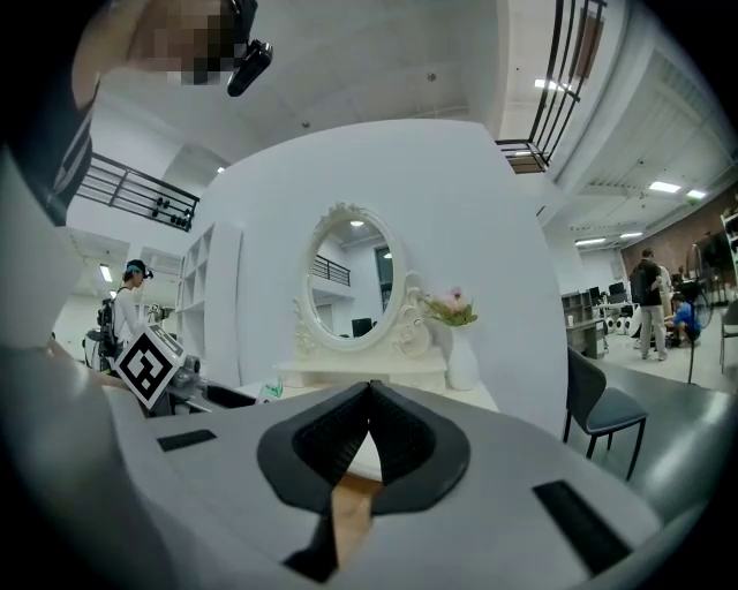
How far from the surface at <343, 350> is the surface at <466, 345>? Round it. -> Approximately 19in
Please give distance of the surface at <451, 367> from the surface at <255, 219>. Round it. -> Approximately 63in
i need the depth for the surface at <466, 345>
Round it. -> Approximately 19in
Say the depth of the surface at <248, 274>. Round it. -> Approximately 44in
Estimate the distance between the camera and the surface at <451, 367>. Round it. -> Approximately 19in
